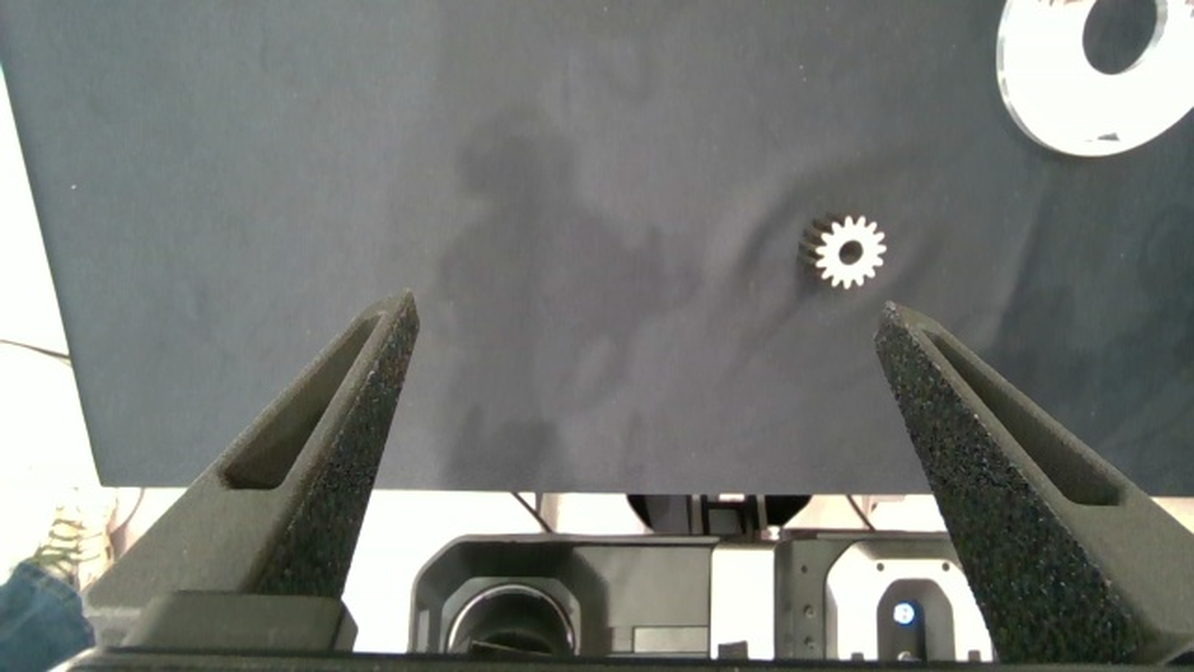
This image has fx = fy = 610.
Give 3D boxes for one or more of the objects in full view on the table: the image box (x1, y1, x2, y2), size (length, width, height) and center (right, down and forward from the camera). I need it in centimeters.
- small white gear: [804, 217, 886, 289]; [4.0, 3.9, 2.4]; [14.4, -5.2, 35.8] cm

